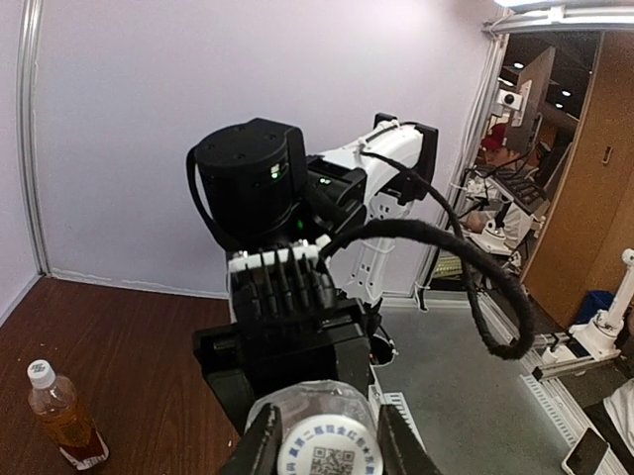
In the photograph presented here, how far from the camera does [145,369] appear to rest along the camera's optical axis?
1.648ft

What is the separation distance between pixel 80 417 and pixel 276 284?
381 millimetres

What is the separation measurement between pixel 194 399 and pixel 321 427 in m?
0.498

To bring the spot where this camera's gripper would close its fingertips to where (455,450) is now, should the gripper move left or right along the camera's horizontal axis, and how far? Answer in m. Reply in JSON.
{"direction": "right", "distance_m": 0.221}

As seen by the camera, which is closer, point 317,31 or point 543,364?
point 317,31

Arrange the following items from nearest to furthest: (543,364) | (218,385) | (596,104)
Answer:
(218,385) < (543,364) < (596,104)

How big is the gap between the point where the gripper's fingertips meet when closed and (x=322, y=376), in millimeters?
85

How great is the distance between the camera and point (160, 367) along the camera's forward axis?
51.8cm

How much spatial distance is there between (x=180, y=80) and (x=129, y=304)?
0.482 metres

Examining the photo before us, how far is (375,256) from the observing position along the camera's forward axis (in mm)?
535

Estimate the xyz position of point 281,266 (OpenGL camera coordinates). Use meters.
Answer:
(-0.014, -0.006, -0.106)

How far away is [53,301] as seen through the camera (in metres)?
0.566

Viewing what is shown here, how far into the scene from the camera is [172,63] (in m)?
0.541

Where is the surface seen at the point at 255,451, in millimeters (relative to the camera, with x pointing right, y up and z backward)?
(-16, -48, -67)

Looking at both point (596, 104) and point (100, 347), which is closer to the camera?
point (100, 347)

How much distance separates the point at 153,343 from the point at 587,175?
117.72 inches

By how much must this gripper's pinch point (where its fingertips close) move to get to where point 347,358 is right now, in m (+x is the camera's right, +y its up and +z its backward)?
(0.010, -0.005, -0.074)

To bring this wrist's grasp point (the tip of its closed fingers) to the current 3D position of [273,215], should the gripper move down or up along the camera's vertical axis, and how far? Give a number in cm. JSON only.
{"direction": "up", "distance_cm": 7.3}

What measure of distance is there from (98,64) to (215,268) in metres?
0.535

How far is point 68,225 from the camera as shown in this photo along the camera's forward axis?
0.642 meters

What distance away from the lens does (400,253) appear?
0.825 metres

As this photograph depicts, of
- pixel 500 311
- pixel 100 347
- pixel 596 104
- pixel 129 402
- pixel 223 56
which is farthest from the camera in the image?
pixel 596 104

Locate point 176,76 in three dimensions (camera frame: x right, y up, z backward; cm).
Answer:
(-29.4, 33.8, -55.6)

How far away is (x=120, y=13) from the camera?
468mm

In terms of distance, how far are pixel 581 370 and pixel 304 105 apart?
3.205ft

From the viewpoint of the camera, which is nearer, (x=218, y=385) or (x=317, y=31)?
(x=218, y=385)

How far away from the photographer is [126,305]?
2.070 ft
